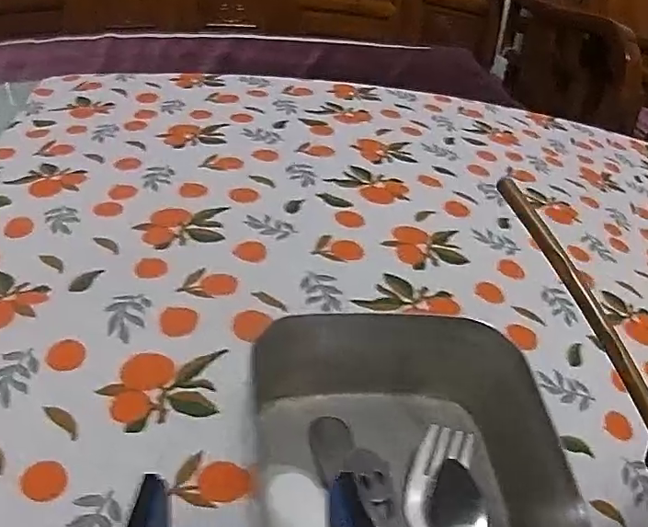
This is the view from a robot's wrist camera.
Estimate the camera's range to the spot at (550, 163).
21.9 in
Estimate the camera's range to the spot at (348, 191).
17.0 in
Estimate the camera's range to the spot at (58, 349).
10.5 in
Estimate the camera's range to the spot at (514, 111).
26.0 in
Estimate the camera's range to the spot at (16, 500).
7.8 in
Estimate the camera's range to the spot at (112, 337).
11.0 in
